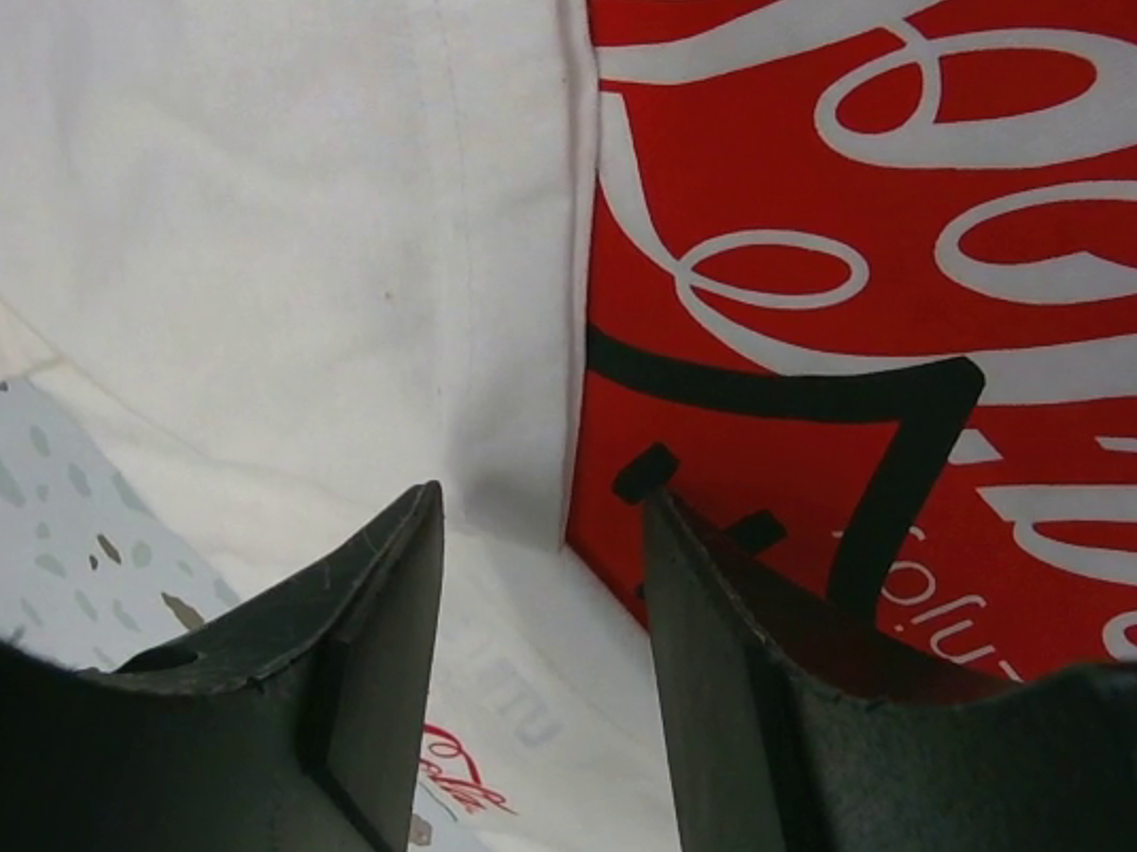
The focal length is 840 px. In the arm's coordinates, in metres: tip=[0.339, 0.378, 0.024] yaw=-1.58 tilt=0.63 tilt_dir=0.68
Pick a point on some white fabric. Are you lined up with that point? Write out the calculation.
White fabric: at (226, 158)
Where the gripper would land if lowered straight down: (560, 482)
Error right in the picture: about -0.065 m
Error up in the picture: about 0.056 m
Picture right, in the arm's axes = (cos(yaw), sin(yaw)) = (cos(-1.58), sin(-1.58)) = (-0.009, -1.000)
Picture up, in the arm's axes = (-sin(yaw), cos(yaw)) = (1.000, -0.009)
Move = error right * picture right + error up * picture up = -0.065 * (-0.009, -1.000) + 0.056 * (1.000, -0.009) = (0.057, 0.064) m
Target = tip + move = (0.339, 0.378) + (0.057, 0.064) = (0.396, 0.442) m
Length of the move = sqrt(0.057^2 + 0.064^2) = 0.086 m
Lined up (within 0.02 m)? 0.086 >= 0.02, so no
